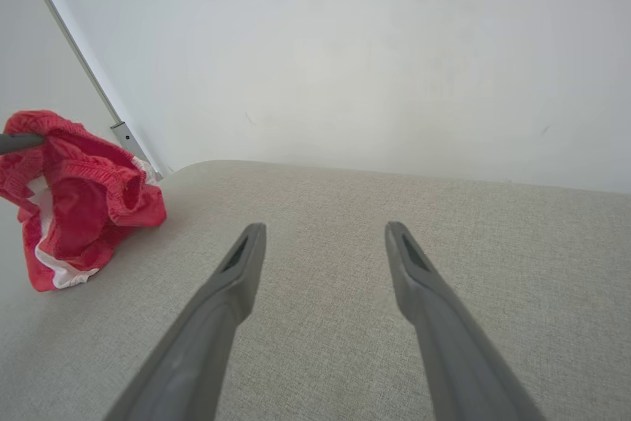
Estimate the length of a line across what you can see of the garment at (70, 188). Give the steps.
Real size: about 18.1 cm
Opposite edges: (28, 111), (109, 258)
Size in pixels = sqrt((109 - 28)^2 + (258 - 111)^2) = 168 px
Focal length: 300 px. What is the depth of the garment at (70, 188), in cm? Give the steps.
Distance = focal length * real size / size in pixels = 300 * 18.1 / 168 = 32.3 cm
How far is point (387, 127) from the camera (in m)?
0.541
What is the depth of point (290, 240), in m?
0.318
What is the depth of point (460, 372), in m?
0.061
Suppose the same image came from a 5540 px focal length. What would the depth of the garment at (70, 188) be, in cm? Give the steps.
Distance = focal length * real size / size in pixels = 5540 * 18.1 / 168 = 596.9 cm
